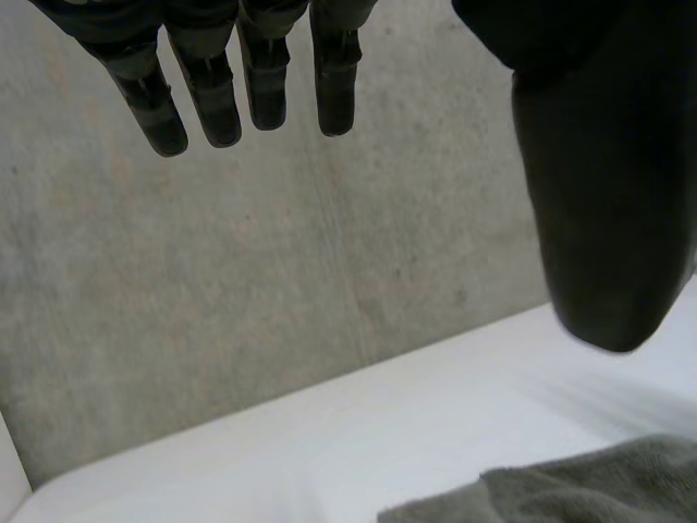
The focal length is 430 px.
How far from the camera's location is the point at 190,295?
70.3 cm

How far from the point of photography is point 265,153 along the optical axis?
716 millimetres

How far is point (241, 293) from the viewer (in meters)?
0.72

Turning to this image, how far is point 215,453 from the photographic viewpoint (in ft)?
2.02

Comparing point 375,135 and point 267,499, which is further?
point 375,135

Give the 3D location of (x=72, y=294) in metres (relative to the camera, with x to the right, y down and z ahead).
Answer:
(-0.431, 0.046, 0.659)

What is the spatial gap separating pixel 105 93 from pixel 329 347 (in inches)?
21.50

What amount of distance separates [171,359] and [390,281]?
1.311ft

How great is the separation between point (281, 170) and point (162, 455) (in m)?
0.49

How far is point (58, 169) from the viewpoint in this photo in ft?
2.10

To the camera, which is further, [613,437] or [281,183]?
[281,183]

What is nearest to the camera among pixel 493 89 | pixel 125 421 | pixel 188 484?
pixel 188 484

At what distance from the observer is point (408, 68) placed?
0.77m

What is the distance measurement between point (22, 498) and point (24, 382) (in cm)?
16.5

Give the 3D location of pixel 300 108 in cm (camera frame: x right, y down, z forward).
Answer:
(-8.4, -26.7, 72.6)

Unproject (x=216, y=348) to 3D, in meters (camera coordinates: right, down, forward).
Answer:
(-0.225, 0.140, 0.720)

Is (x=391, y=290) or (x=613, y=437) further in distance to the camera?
(x=391, y=290)

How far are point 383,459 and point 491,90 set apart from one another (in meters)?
0.68

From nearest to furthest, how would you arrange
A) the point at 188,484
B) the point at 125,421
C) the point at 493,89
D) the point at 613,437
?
the point at 613,437 < the point at 188,484 < the point at 125,421 < the point at 493,89

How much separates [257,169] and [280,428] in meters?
0.42

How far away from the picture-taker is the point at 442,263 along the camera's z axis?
0.81 metres

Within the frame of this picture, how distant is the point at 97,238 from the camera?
26.08 inches

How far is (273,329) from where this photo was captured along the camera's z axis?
74.3 cm
